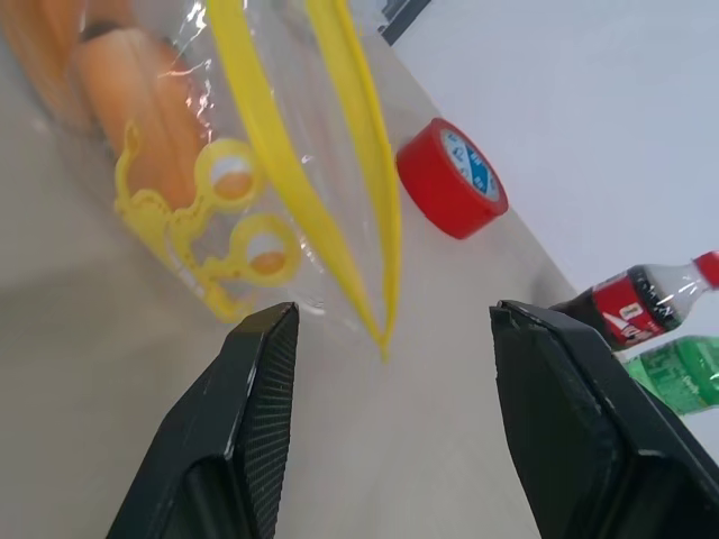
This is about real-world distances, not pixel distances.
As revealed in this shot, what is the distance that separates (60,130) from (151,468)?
17.6cm

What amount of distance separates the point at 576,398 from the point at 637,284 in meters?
0.359

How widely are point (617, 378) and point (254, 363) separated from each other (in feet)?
0.176

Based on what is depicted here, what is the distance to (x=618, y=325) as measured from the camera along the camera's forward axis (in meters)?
0.366

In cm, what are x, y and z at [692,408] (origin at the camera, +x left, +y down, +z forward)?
(-27.6, 11.4, 35.8)

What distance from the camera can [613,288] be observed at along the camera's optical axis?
14.66 inches

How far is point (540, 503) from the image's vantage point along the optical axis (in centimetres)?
7.2

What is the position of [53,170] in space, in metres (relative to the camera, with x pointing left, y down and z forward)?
(0.116, -0.038, 0.171)

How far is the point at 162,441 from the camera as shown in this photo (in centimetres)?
6.1

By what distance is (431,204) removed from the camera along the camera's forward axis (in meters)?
0.389

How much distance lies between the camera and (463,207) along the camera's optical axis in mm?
386

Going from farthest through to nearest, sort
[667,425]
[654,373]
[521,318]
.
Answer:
[654,373]
[521,318]
[667,425]

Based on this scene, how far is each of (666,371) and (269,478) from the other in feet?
1.326

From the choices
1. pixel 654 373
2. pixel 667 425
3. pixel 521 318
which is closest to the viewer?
pixel 667 425

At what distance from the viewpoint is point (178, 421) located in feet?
0.208

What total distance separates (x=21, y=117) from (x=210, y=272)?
0.331ft

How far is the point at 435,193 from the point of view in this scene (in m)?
0.386

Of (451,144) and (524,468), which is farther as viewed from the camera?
(451,144)

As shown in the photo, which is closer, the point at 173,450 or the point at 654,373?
the point at 173,450

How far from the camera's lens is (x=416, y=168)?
394 millimetres

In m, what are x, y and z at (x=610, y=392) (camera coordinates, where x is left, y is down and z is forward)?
(-0.036, 0.017, 0.061)

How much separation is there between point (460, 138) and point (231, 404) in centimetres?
41.7
